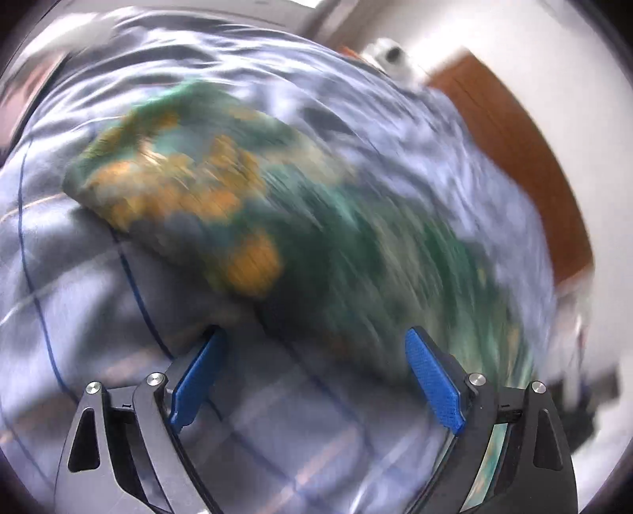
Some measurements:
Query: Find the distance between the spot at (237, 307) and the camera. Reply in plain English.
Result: The distance from the camera to the spot at (237, 307) is 11.4 centimetres.
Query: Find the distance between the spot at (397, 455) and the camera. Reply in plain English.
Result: The distance from the camera to the spot at (397, 455) is 12.4 centimetres.
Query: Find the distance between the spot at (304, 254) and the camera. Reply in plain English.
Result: The distance from the camera to the spot at (304, 254) is 11.1 centimetres.
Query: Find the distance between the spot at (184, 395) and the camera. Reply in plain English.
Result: The distance from the camera to the spot at (184, 395) is 6.3 centimetres.
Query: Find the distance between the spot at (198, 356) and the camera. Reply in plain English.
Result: The distance from the camera to the spot at (198, 356) is 8.0 centimetres.
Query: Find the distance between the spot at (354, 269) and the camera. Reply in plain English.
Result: The distance from the camera to the spot at (354, 269) is 12.3 centimetres.
